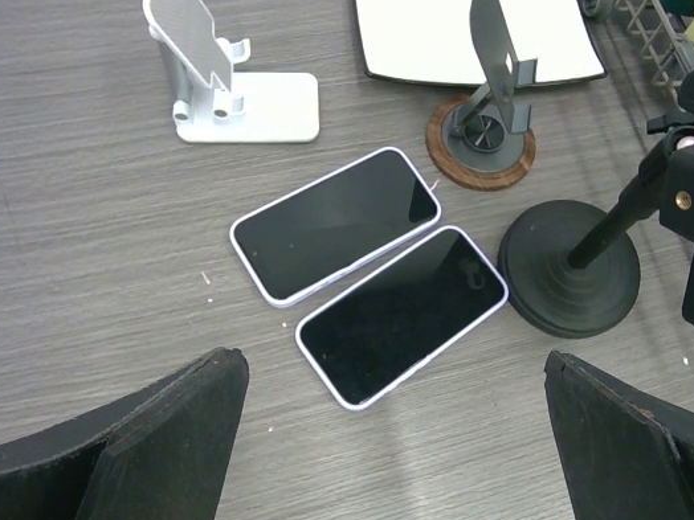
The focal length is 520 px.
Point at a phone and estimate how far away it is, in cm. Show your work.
Position in the image: (321, 232)
Edges: (247, 272), (420, 175)
Size in pixels = √((420 - 247)² + (272 - 175)²) = 198 px
Physical size ≈ 15.1 cm
Distance from the camera = focal length · physical size / size in pixels = 520 · 15.1 / 198 = 39.7 cm
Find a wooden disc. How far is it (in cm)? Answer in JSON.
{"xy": [482, 181], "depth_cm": 41.9}
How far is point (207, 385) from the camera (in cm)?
11.9
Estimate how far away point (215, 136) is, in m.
0.40
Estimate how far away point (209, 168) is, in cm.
40.0
